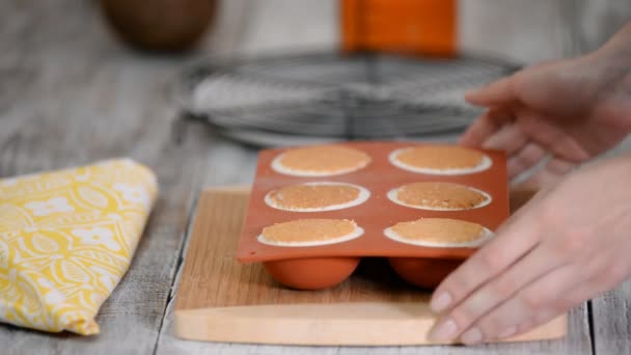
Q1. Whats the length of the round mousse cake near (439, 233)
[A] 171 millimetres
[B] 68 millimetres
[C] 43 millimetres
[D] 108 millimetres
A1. B

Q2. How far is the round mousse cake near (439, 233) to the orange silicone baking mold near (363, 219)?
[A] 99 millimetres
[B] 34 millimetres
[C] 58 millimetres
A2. C

